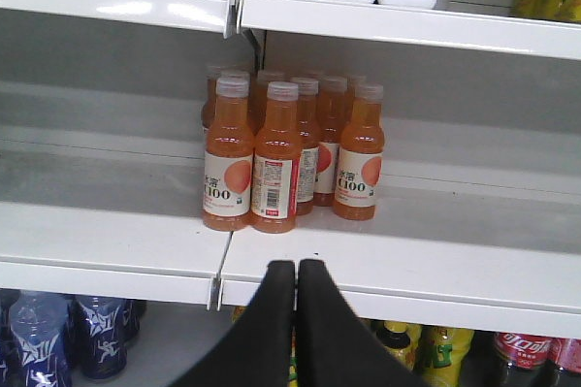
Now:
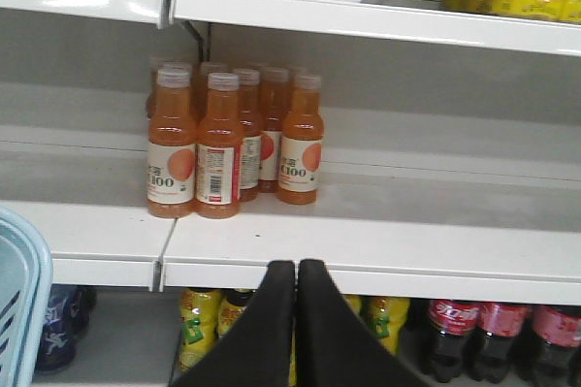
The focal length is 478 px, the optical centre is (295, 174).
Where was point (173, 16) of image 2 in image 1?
[239, 24]
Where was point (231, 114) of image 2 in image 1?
[290, 125]
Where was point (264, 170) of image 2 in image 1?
[320, 182]
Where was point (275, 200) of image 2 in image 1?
[331, 214]
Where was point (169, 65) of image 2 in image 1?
[226, 73]
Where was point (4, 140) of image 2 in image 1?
[64, 146]
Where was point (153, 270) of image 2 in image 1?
[211, 287]
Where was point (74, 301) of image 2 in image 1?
[126, 308]
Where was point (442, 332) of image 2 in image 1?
[510, 364]
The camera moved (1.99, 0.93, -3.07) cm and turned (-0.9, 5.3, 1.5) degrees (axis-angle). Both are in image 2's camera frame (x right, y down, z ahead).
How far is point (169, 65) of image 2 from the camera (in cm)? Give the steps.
Match in image 1: (226, 73)
Lens distortion: small
Corrected for the turn = (226, 73) rotated by (0.9, -5.3, -1.5) degrees = (177, 66)
Disparity in x = 177 - 169 = 8 px, too small to triangulate
Estimated depth ≈ 62.6 cm
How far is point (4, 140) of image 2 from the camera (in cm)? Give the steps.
Match in image 1: (64, 146)
Lens distortion: small
Corrected for the turn = (64, 146) rotated by (0.9, -5.3, -1.5) degrees = (6, 144)
Disparity in y = 144 - 140 = 4 px, too small to triangulate
Estimated depth ≈ 84.1 cm
